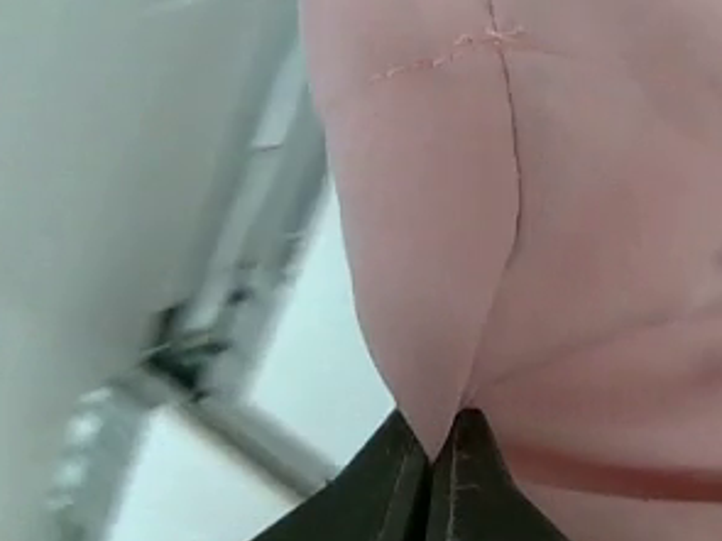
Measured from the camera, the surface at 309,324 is 15.5in away.
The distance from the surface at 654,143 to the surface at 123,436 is 13.1in.
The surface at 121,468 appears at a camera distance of 18.7in.
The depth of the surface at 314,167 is 15.5in.
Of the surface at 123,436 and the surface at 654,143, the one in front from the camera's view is the surface at 654,143.
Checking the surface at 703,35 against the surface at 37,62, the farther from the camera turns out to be the surface at 37,62.
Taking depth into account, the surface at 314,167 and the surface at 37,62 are 4.8in apart.
